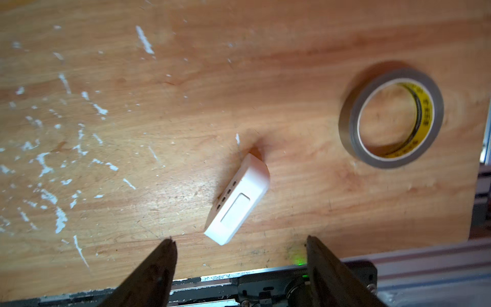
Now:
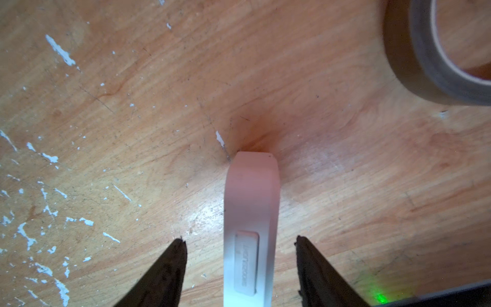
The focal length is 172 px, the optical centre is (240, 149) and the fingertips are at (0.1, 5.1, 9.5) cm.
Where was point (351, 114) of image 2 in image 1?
[314, 149]
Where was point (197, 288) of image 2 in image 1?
[185, 236]
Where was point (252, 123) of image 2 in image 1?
[260, 136]
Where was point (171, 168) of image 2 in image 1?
[198, 147]
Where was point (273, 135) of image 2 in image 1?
[269, 147]
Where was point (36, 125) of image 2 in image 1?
[98, 82]
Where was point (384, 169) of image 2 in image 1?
[322, 184]
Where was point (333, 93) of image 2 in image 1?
[308, 135]
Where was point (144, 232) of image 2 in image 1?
[159, 186]
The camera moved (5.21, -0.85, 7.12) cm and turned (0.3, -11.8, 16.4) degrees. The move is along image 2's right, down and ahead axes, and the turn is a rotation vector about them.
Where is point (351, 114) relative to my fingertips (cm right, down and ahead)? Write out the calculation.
Same point in image 1: (314, 149)
Lens distortion: small
Corrected for the turn = (314, 149) rotated by (-0.3, 11.8, -16.4) degrees = (357, 121)
Disparity in y = 121 - 114 = 7 px, too small to triangulate
Depth: about 12.0 cm
Right of the camera: about 7.8 cm
Down from the camera: about -2.3 cm
Offset = (right, down, depth) - fingertips = (7.8, -2.3, 12.0) - (0.1, 5.1, 9.5) = (7.7, -7.4, 2.5) cm
Is that point where the fingertips would close? no
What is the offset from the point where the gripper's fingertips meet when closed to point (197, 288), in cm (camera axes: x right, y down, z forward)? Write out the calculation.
Same point in image 1: (185, 236)
Lens distortion: small
Corrected for the turn = (185, 236) rotated by (-0.3, 11.8, -16.4) degrees = (247, 241)
Disparity in x = 247 - 197 = 50 px
Pixels from centre = 247 - 240 = 7 px
Depth = (focal length * move right - pixels from centre * move ahead) / disparity = (172 * 5.21 - 7 * 7.12) / 50 = (896.12 - 49.84) / 50 = 846.28 / 50 = 16.9 cm
Right of the camera: about -4.2 cm
Down from the camera: about 12.8 cm
Offset = (right, down, depth) - fingertips = (-4.2, 12.8, 16.9) - (0.1, 5.1, 9.5) = (-4.3, 7.7, 7.4) cm
Is that point where the fingertips would close? no
